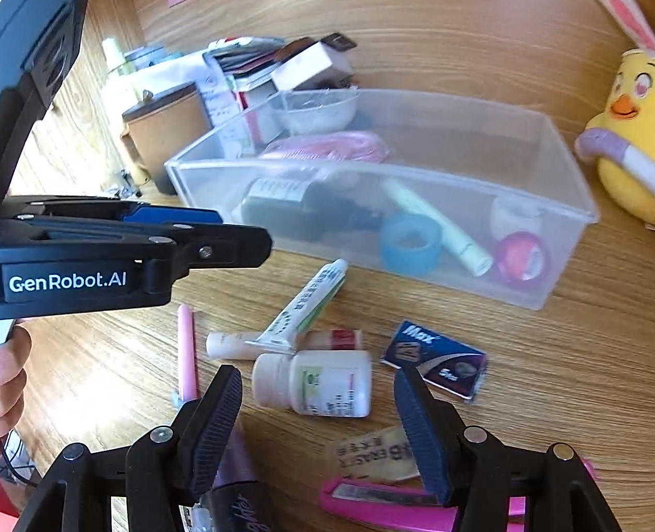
<question>Estimate the camera's range to the point at (459, 478).
a) 17 millimeters
b) 9 millimeters
c) 32 millimeters
d) 58 millimeters</question>
<answer>d</answer>
<question>From this vantage point, how far off is the point at (484, 300)?
a) 344 millimeters
b) 170 millimeters</question>
<answer>b</answer>
<question>I'd like the distance from the camera to the point at (517, 331).
a) 150 millimeters
b) 233 millimeters</question>
<answer>a</answer>
<question>Is the gap between the camera and the point at (235, 287) smaller than 430 millimeters?
a) Yes
b) No</question>
<answer>a</answer>
<question>Tell me which of the point at (191, 237) and the point at (252, 419) is more distant from the lens.
a) the point at (191, 237)
b) the point at (252, 419)</question>
<answer>b</answer>
